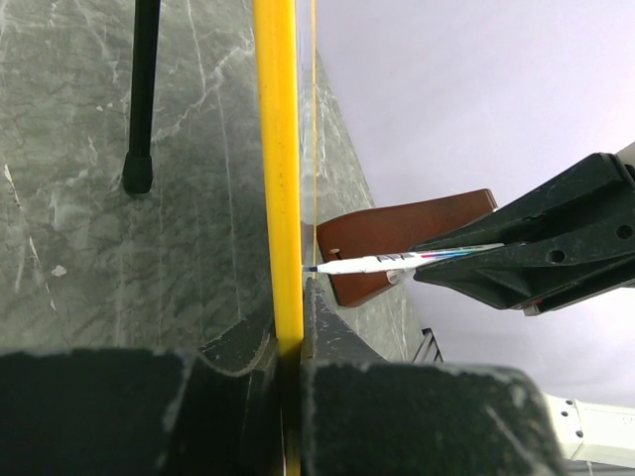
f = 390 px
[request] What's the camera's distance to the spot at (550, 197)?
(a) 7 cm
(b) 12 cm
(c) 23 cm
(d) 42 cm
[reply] (c)
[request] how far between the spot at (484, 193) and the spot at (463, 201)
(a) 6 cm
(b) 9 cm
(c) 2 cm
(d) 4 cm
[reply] (c)
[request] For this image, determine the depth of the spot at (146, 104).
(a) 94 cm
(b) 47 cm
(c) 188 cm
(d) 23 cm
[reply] (d)
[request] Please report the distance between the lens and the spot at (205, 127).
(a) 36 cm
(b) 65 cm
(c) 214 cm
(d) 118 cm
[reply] (a)
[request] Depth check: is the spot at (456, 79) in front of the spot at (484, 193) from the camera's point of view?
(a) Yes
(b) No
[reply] (b)
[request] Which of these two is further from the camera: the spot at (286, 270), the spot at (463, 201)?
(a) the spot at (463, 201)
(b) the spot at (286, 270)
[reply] (a)
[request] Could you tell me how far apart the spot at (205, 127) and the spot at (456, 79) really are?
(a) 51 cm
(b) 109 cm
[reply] (a)
